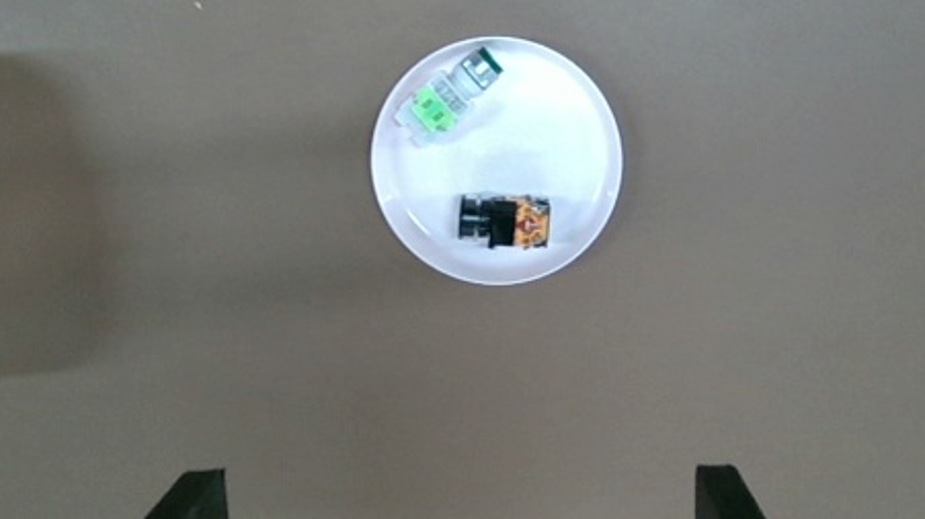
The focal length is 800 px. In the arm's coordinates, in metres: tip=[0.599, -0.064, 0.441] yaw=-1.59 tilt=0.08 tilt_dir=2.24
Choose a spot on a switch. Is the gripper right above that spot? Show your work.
Switch: pixel (509, 220)
Where the gripper would land: (531, 174)
Offset right in the picture ≈ -0.016 m
Offset up in the picture ≈ -0.032 m
Picture right, in the arm's axes = (cos(yaw), sin(yaw)) = (cos(-1.59), sin(-1.59)) = (-0.019, -1.000)
Picture up, in the arm's axes = (-sin(yaw), cos(yaw)) = (1.000, -0.019)
Move = offset right * picture right + offset up * picture up = -0.016 * (-0.019, -1.000) + (-0.032) * (1.000, -0.019) = (-0.032, 0.017) m
New position = tip + move = (0.599, -0.064) + (-0.032, 0.017) = (0.567, -0.047) m
Distance to move = sqrt((-0.032)^2 + 0.017^2) = 0.036 m
Lined up (within 0.02 m)? 0.036 >= 0.02, so no
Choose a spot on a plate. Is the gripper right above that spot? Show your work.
Plate: pixel (575, 128)
Where the gripper would land: (531, 174)
Offset right in the picture ≈ 0.033 m
Offset up in the picture ≈ 0.034 m
Picture right, in the arm's axes = (cos(yaw), sin(yaw)) = (cos(-1.59), sin(-1.59)) = (-0.019, -1.000)
Picture up, in the arm's axes = (-sin(yaw), cos(yaw)) = (1.000, -0.019)
Move = offset right * picture right + offset up * picture up = 0.033 * (-0.019, -1.000) + 0.034 * (1.000, -0.019) = (0.033, -0.034) m
New position = tip + move = (0.599, -0.064) + (0.033, -0.034) = (0.632, -0.098) m
Distance to move = sqrt(0.033^2 + (-0.034)^2) = 0.047 m
Lined up (within 0.02 m)? 0.047 >= 0.02, so no
